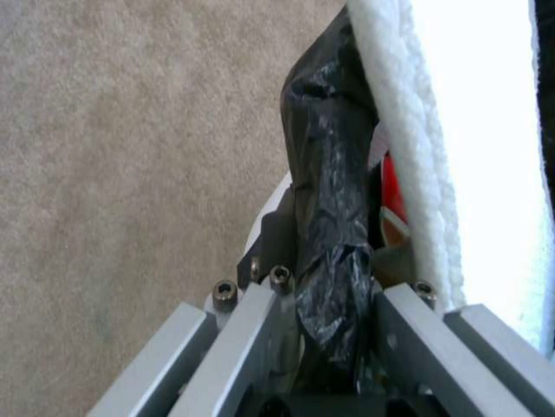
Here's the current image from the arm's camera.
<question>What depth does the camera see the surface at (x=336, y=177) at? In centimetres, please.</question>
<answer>9.7 cm.</answer>
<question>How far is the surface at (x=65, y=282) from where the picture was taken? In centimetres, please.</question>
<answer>32.8 cm.</answer>
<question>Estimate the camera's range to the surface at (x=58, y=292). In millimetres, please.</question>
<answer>322 mm.</answer>
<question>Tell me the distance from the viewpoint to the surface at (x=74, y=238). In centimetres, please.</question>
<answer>34.5 cm.</answer>
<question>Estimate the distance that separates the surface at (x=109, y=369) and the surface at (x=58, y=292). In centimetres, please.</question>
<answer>8.9 cm.</answer>
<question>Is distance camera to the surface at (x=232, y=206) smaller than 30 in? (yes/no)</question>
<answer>Yes.</answer>
